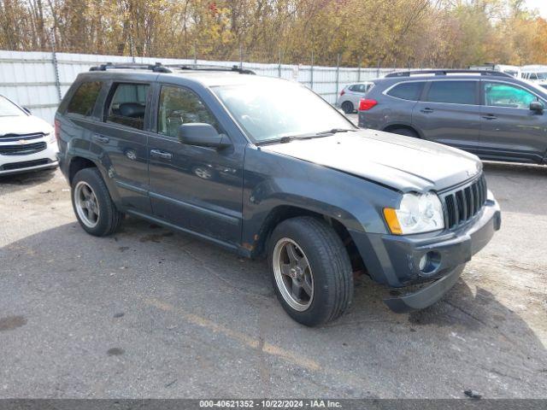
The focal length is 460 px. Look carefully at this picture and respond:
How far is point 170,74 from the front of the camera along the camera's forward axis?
414 centimetres

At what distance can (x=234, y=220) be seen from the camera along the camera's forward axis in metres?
3.56

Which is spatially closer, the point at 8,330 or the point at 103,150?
the point at 8,330

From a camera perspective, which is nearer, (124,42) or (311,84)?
(124,42)

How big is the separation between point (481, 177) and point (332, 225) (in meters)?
1.41

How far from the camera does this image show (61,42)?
1542cm

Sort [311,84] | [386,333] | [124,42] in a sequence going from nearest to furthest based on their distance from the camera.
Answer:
[386,333]
[124,42]
[311,84]

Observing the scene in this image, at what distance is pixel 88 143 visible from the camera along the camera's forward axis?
15.9 feet

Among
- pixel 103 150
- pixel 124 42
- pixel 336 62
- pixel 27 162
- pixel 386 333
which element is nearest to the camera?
pixel 386 333

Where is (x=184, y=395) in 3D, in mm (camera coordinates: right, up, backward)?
(-498, -1066, -2559)

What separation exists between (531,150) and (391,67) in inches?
1247

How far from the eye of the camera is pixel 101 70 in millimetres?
5031

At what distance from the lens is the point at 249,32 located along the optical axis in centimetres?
2384

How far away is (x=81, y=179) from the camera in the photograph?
5008 mm

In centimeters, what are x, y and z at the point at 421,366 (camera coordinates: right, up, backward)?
(91, -99, -281)

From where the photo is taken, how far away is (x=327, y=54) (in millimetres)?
31438

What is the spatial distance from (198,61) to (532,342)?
51.0ft

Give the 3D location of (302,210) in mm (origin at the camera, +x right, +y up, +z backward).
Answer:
(202, -39, -3232)

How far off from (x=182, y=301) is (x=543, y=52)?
66.4 m

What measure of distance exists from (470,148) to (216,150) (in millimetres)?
6115

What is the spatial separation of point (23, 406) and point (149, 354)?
74cm

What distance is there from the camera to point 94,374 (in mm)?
2746

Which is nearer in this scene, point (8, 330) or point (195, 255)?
point (8, 330)
